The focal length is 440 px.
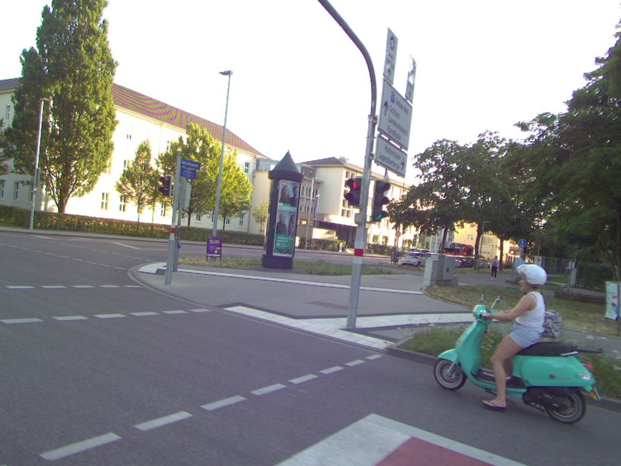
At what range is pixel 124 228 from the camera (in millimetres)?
36143

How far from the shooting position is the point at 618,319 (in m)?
10.5

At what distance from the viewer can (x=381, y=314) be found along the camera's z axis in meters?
10.7

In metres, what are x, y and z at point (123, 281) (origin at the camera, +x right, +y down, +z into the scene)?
(-5.21, 1.30, 12.22)

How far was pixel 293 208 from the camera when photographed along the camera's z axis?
2078cm

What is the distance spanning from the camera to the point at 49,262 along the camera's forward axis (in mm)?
14244

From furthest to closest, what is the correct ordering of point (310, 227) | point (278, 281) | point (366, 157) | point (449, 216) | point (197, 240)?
point (310, 227) → point (197, 240) → point (449, 216) → point (278, 281) → point (366, 157)

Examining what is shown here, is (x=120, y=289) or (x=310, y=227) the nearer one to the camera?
(x=120, y=289)

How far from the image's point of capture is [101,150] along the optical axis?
3561 centimetres

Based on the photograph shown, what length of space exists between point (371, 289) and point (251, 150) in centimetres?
6104

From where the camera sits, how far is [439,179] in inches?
1403

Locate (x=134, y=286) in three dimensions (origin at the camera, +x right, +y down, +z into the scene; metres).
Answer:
(-4.60, 1.34, 11.48)

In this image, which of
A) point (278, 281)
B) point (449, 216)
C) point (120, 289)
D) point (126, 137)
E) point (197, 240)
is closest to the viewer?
point (120, 289)

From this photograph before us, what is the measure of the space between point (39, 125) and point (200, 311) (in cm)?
3139

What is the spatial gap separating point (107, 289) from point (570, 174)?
15518mm

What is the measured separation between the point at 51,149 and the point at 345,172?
162ft

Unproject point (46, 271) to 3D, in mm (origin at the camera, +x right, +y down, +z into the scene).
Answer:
(-7367, 1021, 12267)

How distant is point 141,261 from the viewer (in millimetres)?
19342

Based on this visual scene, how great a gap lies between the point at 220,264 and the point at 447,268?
34.1 feet

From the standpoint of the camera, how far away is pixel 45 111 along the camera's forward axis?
111 feet

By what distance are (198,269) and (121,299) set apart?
8.59m

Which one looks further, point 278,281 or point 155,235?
point 155,235

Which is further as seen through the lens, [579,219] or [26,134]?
[26,134]
